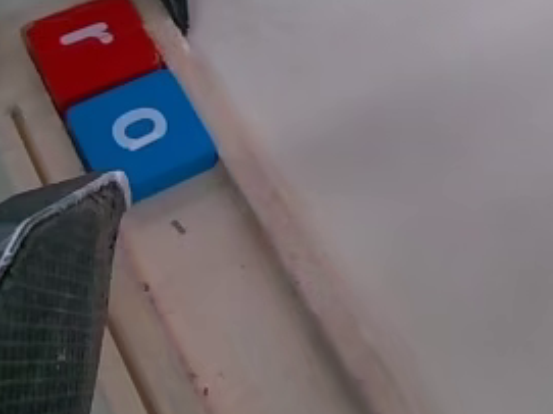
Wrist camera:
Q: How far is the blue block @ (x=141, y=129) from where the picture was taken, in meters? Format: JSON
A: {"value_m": 0.219}
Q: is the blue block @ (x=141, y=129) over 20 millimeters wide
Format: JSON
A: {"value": true}
